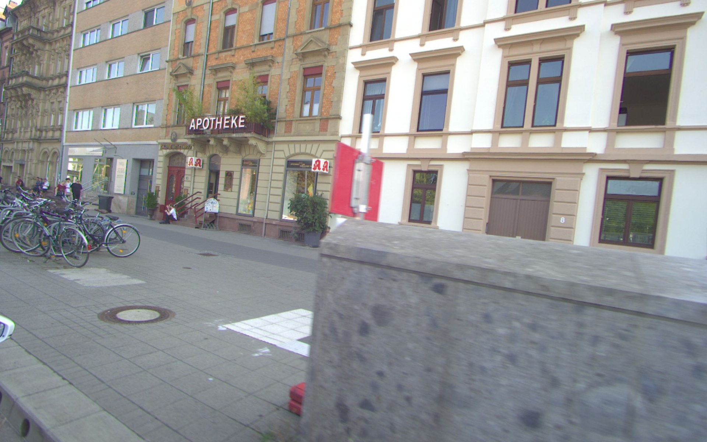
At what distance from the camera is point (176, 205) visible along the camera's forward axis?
18.6 metres

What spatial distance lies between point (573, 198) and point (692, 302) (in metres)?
11.1

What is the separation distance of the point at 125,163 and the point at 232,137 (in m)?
11.4

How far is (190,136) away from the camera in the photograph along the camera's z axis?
18.7 metres

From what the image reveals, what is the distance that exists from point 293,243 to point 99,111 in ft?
67.5

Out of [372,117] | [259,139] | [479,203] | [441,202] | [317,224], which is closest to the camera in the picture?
[372,117]

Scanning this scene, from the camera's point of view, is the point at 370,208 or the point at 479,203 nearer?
the point at 370,208

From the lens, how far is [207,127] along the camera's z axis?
17.9m

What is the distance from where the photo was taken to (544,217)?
11.5 m

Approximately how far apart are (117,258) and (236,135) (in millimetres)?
10226

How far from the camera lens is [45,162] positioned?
1228 inches

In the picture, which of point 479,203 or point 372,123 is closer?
point 372,123

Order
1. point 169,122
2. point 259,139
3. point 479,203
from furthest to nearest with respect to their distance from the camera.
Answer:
1. point 169,122
2. point 259,139
3. point 479,203

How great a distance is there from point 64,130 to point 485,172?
3265 cm

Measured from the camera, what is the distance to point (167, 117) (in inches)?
845

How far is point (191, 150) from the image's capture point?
20.2 m

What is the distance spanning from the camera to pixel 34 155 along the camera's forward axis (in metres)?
31.1

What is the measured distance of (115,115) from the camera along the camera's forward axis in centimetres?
2584

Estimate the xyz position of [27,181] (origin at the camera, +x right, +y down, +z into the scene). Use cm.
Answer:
(-2804, -404, 3109)

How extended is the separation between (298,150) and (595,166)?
36.9 ft

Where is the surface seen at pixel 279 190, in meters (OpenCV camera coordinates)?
(-3.49, -1.78, 16.71)

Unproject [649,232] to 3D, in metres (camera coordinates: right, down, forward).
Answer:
(8.28, 0.05, 10.21)

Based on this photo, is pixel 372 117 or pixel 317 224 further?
pixel 317 224
